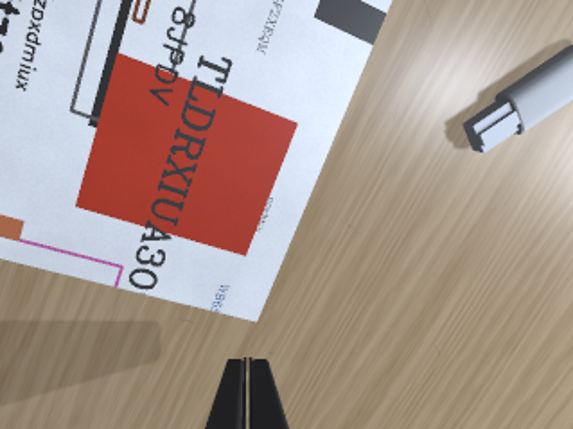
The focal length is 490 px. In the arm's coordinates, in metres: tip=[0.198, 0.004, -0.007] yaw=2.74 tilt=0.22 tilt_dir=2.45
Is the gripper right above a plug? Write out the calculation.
Plug: pixel (536, 96)
Going straight down, the gripper lands at: (228, 323)
Error right in the image ≈ 0.106 m
Error up in the image ≈ 0.085 m
Image right, in the arm's axes = (cos(yaw), sin(yaw)) = (cos(2.74), sin(2.74)) = (-0.920, 0.391)
Image up, in the arm's axes = (-sin(yaw), cos(yaw)) = (-0.391, -0.920)
Move = error right × image right + error up × image up = 0.106 × (-0.920, 0.391) + 0.085 × (-0.391, -0.920) = (-0.131, -0.037) m
Goal = tip + move = (0.198, 0.004) + (-0.131, -0.037) = (0.067, -0.033) m
Length of the move = √((-0.131)² + (-0.037)²) = 0.136 m
Lined up (within 0.02 m)? 0.136 ≥ 0.02, so no
